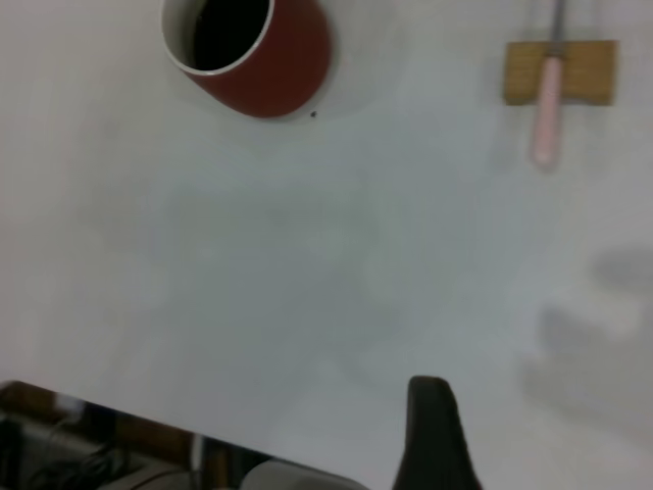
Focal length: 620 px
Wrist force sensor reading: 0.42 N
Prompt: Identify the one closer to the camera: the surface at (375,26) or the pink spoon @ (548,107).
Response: pink spoon @ (548,107)

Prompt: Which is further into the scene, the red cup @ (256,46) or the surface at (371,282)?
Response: surface at (371,282)

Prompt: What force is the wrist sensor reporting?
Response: The wrist sensor is reporting 0.42 N.

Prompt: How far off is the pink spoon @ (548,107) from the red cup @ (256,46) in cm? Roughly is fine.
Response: 17

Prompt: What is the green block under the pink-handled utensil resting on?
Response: The block under the utensil is brown, not green, and it rests on a pale tabletop.

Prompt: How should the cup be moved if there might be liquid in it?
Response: Keep it upright and move slowly.

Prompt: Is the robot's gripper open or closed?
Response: I can't tell for sure, because only one dark finger-like part shows at the bottom edge of the photo.

